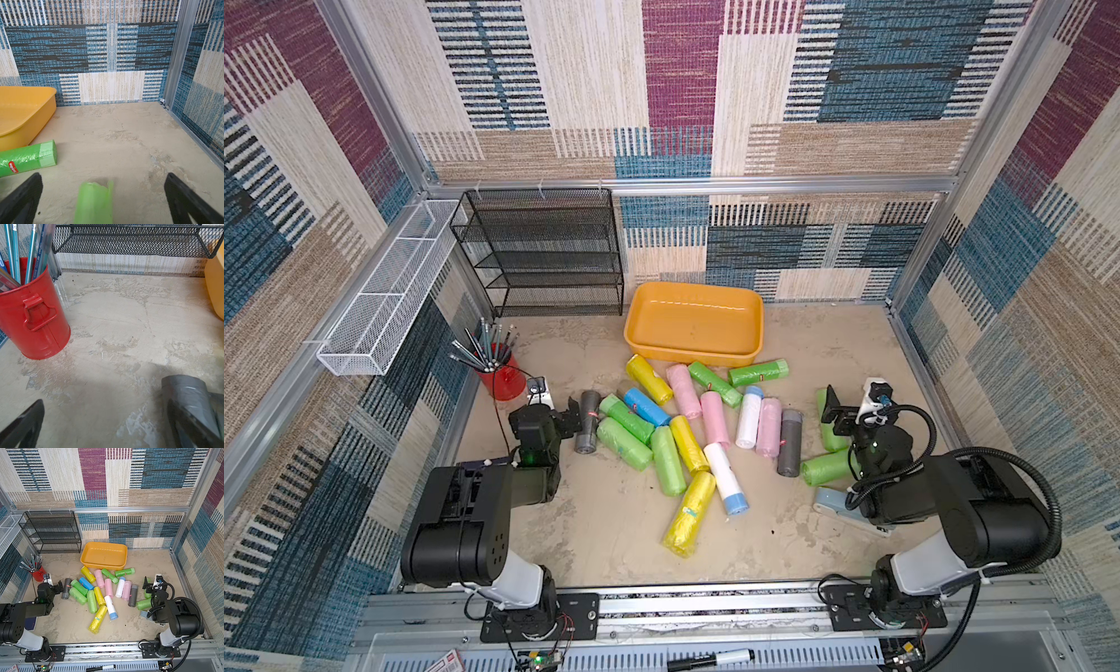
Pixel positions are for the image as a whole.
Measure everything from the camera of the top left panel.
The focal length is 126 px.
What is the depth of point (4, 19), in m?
0.389
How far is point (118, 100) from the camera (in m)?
0.520
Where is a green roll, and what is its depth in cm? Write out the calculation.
Pixel: (93, 201)
Edges: (77, 201), (112, 202)
Size in pixels = √((112 − 77)² + (202 − 201)²) = 35 px
Real size ≈ 4.8 cm
Distance from the camera = focal length × real size / size in pixels = 126 × 4.8 / 35 = 17.3 cm
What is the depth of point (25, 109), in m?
0.459
